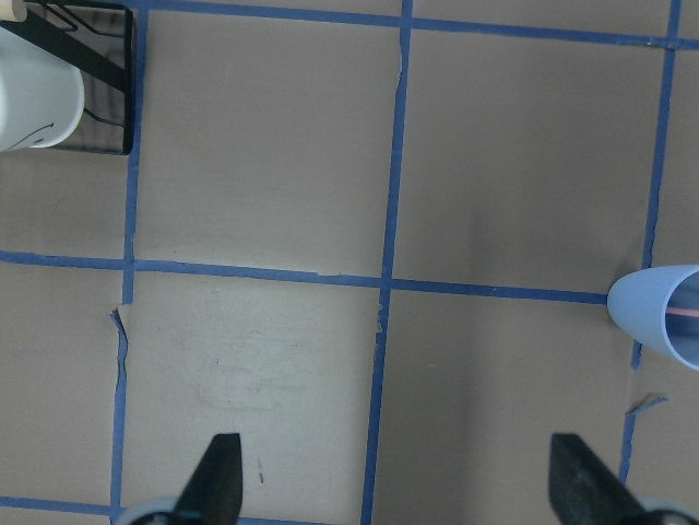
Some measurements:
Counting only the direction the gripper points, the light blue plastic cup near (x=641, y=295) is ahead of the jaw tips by 25.0 cm.
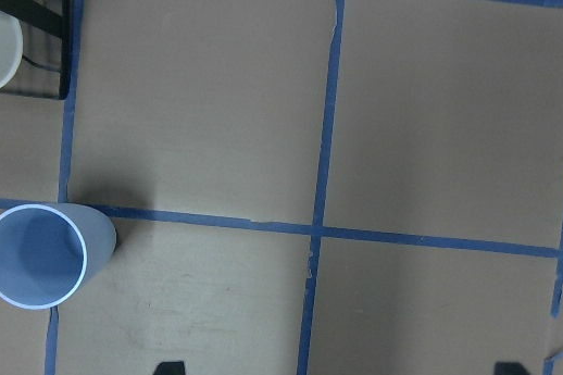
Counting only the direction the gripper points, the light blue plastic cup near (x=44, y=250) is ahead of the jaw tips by 28.5 cm.
